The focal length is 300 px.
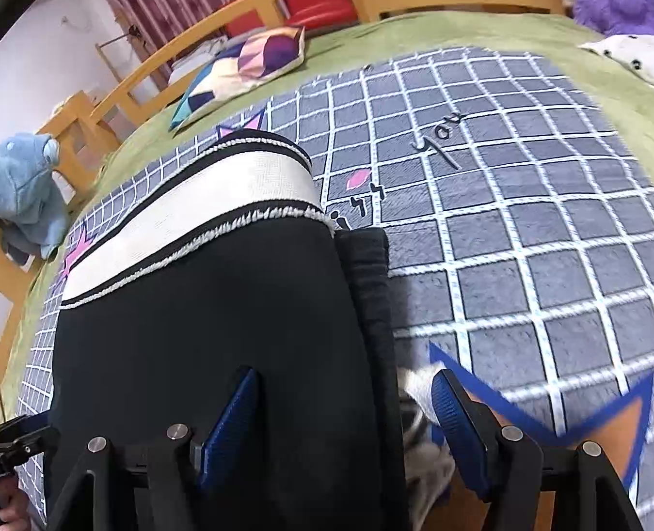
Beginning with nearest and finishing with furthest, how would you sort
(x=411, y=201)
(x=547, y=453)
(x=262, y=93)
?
(x=547, y=453)
(x=411, y=201)
(x=262, y=93)

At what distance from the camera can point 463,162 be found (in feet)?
0.669

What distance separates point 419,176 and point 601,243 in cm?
14.1

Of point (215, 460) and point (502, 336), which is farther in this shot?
point (502, 336)

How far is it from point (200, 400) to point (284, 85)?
1.899ft

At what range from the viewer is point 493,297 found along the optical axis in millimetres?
138

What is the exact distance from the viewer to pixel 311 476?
0.261 ft

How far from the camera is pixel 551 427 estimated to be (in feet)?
0.292

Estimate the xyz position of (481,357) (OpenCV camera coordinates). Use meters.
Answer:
(0.073, 0.042, 0.123)

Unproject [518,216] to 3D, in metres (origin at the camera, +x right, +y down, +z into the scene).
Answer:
(0.118, -0.034, 0.158)

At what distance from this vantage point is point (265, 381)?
10.4 centimetres

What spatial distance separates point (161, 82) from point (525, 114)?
103.35 inches

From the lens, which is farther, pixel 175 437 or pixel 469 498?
pixel 469 498

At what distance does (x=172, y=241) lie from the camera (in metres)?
0.145

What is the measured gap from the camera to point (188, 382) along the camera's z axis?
0.113 metres

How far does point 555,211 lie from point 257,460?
209 millimetres

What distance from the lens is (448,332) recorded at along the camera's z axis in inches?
5.41
